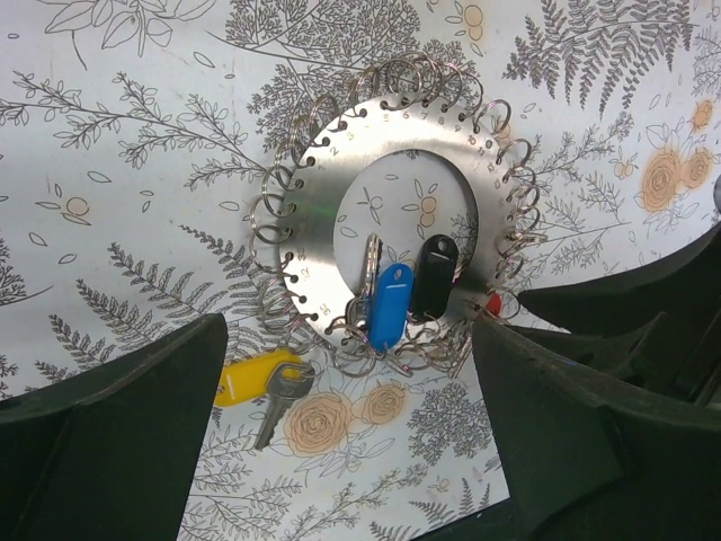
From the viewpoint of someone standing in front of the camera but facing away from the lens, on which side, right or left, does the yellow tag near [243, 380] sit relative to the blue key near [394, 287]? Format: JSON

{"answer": "left"}

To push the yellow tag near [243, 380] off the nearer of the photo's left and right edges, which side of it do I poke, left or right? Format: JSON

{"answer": "right"}

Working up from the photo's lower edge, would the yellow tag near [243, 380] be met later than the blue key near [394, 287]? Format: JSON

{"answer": "no"}

